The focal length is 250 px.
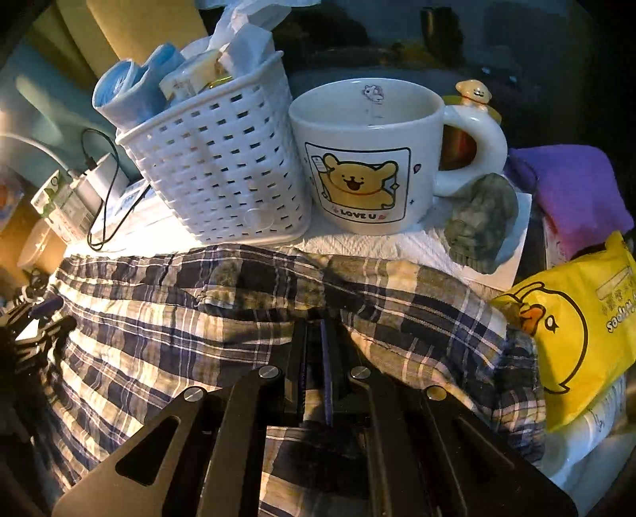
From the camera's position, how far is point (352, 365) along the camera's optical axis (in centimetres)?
8.3

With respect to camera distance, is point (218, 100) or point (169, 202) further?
point (169, 202)

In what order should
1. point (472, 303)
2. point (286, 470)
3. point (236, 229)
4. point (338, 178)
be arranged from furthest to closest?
point (236, 229)
point (338, 178)
point (472, 303)
point (286, 470)

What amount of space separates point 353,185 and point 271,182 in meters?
0.047

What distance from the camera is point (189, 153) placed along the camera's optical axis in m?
0.110

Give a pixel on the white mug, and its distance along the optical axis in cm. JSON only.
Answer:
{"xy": [366, 159], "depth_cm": 11.6}

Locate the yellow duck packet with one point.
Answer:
(576,334)

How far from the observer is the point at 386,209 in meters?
0.142

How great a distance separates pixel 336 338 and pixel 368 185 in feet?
0.273

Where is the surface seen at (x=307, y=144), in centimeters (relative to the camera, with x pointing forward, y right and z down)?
(12.0, -0.3, -6.3)

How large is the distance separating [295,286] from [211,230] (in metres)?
0.081

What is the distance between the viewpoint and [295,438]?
8.6cm

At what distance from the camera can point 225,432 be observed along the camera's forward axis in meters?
0.050

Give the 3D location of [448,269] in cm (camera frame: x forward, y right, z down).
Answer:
(13.7, 8.6, 0.5)

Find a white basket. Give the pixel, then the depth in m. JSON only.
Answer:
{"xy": [215, 175], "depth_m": 0.125}

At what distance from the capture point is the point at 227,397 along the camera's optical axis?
7.1 centimetres

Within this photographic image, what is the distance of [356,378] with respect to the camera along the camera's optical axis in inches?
2.89

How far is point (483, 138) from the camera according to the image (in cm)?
11.7

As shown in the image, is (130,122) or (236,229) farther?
(236,229)

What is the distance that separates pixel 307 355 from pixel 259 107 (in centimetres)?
11.3

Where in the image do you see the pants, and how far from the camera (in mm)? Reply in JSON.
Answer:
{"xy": [278, 294], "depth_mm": 129}
